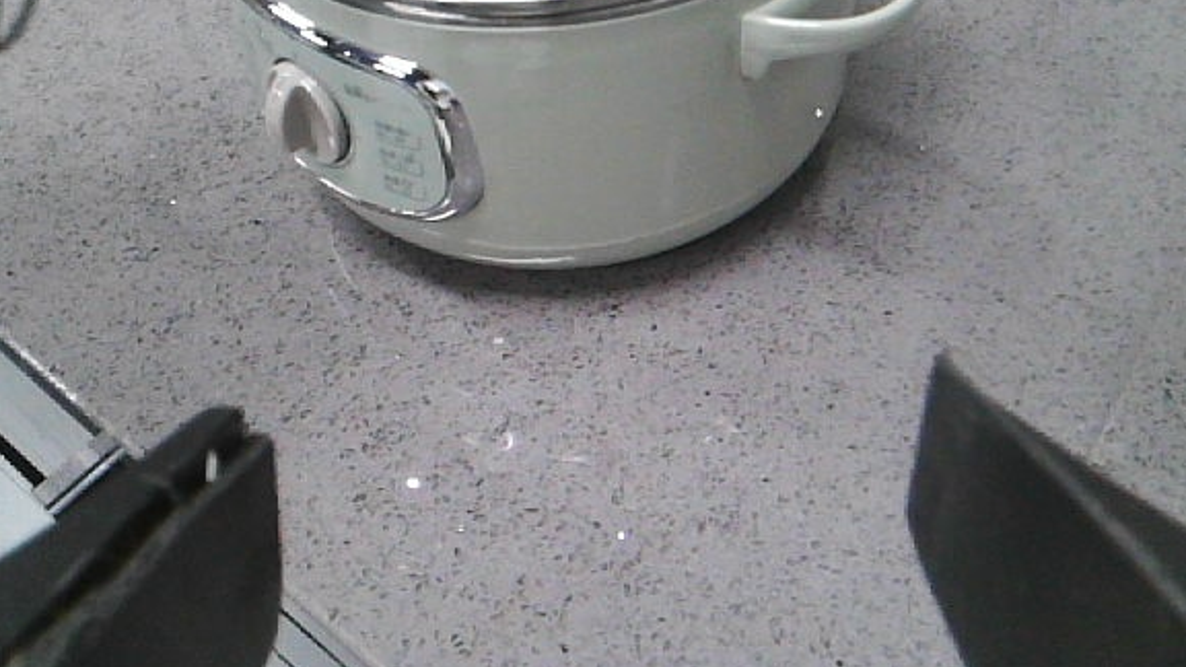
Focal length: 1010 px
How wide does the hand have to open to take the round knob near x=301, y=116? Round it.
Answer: Approximately 0.04 m.
